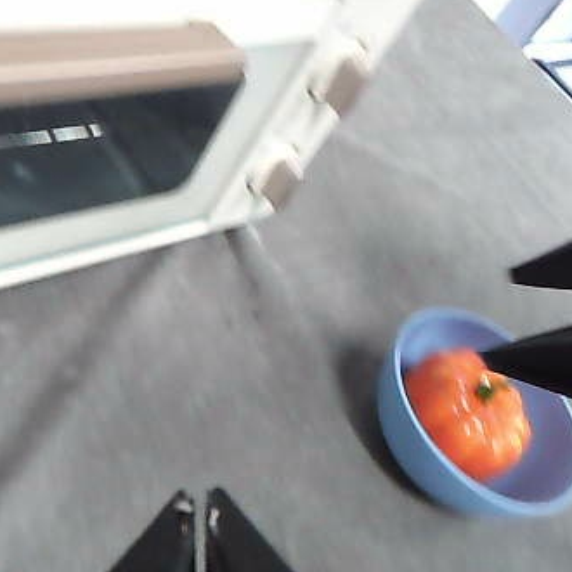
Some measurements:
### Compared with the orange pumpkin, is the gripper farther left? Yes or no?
yes

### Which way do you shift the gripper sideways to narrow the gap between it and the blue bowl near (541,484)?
right

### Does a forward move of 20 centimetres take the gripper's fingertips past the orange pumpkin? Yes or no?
no

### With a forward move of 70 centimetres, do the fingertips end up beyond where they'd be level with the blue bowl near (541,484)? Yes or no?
yes

